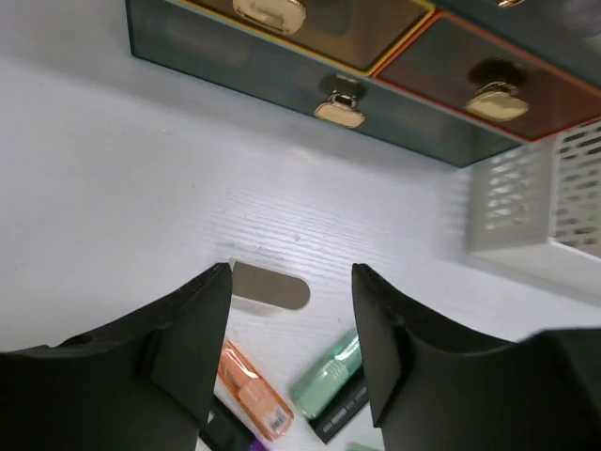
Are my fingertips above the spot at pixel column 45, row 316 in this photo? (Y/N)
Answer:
Y
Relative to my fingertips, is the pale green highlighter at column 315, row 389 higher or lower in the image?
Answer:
lower
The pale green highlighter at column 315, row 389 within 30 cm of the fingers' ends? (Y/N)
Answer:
Y
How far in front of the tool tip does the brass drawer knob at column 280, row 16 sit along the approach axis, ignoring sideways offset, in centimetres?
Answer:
roughly 13.5 cm
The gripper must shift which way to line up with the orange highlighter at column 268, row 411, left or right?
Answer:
left
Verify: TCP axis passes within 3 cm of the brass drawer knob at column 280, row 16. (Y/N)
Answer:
N
